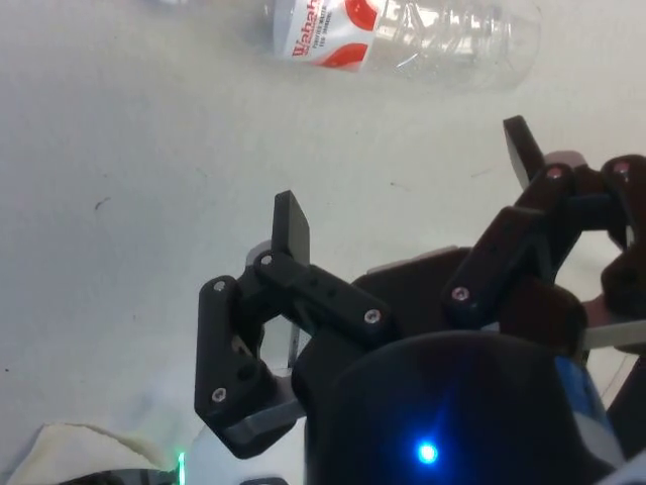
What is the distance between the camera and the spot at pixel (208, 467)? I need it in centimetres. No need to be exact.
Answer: 60 cm
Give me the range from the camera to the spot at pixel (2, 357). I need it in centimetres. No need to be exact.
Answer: 56 cm
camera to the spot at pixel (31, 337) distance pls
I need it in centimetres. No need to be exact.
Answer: 55 cm
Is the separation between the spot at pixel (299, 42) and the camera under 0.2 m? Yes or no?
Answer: No
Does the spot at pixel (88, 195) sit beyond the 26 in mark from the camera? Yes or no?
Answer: No
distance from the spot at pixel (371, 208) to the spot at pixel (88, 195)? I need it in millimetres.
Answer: 223 mm
